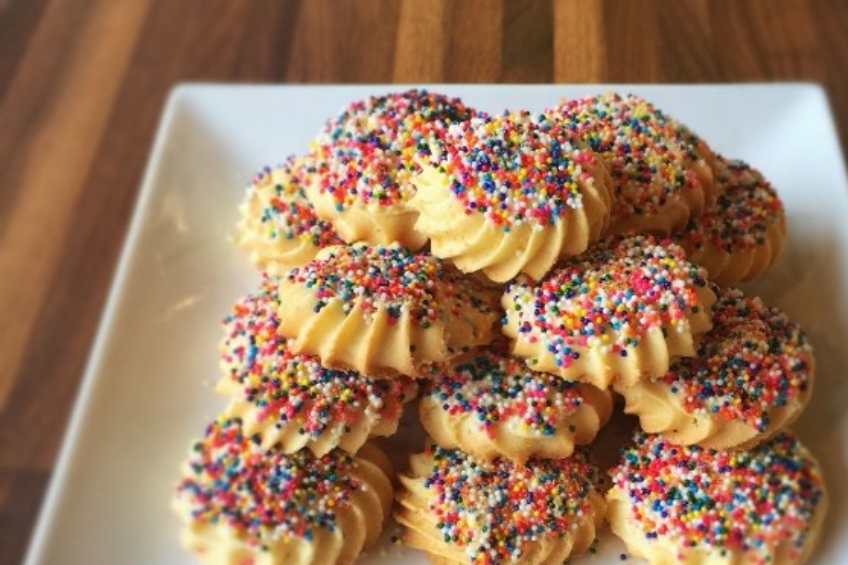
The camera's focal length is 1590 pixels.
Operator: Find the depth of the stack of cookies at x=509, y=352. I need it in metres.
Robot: roughly 0.392 metres
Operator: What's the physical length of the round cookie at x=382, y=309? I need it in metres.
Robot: roughly 0.051 metres
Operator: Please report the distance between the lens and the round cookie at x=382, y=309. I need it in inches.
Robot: roughly 14.5 inches
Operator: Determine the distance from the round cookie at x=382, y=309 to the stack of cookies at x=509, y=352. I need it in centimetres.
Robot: roughly 3.8 centimetres
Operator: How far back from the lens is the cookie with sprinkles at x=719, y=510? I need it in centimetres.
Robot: roughly 37.4 centimetres
